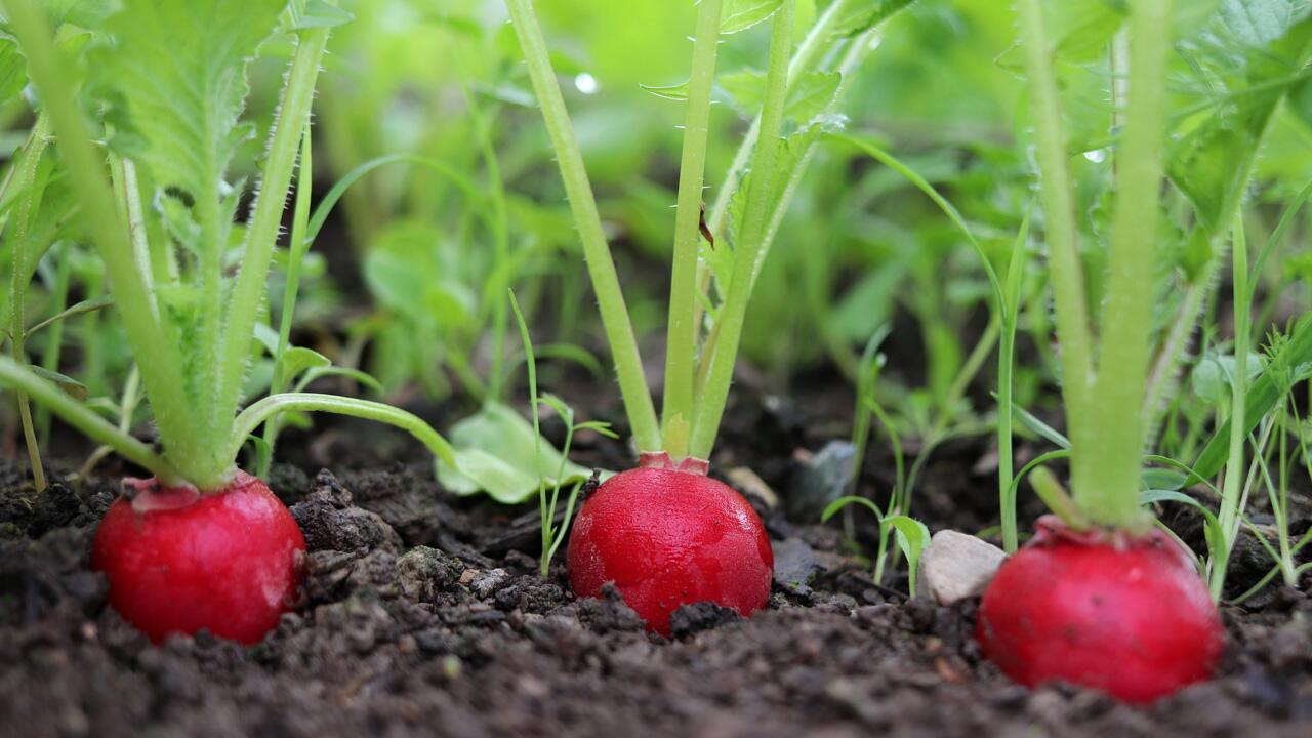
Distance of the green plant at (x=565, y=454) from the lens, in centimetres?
18.6 cm
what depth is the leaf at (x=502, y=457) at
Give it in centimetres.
23.3 cm
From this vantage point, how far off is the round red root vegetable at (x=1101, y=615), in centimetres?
15.2 cm
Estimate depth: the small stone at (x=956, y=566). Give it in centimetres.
17.1 cm
